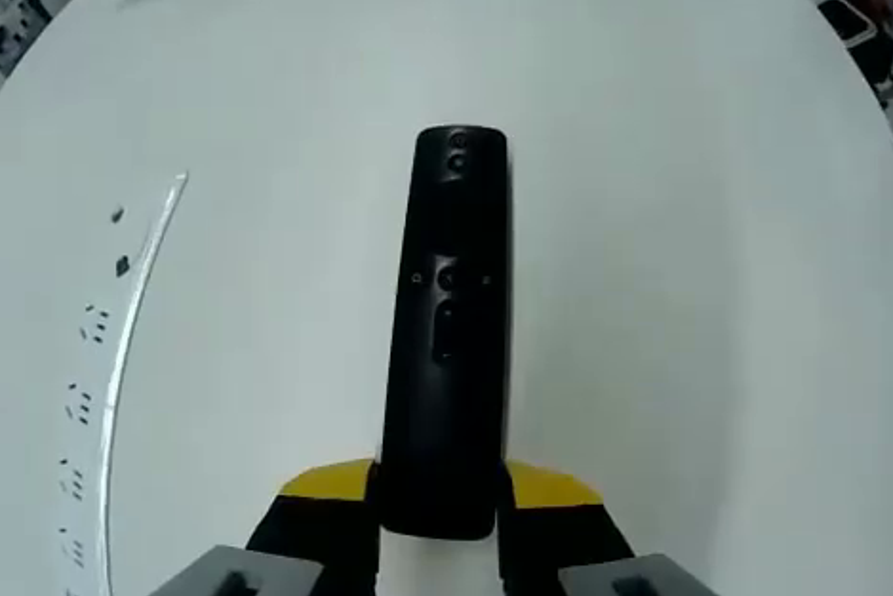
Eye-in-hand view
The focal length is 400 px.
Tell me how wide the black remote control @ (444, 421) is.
Approx. 3.6 cm.
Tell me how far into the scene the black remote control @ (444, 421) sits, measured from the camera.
Approx. 11.4 cm.
